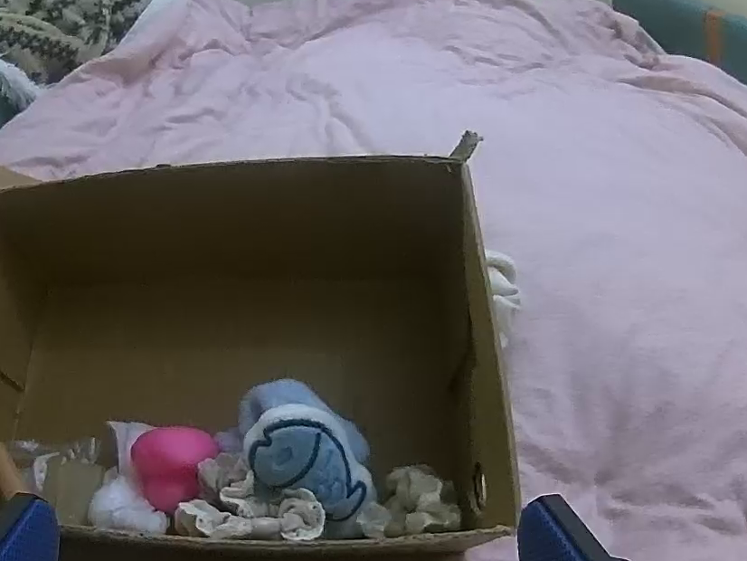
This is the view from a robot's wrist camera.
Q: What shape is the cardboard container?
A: Rectangular
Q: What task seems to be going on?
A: Moving items into or out of a box
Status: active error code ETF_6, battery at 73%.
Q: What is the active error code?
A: The active error code is ETF_6.
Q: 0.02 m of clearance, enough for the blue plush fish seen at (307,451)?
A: no
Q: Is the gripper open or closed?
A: Wide open
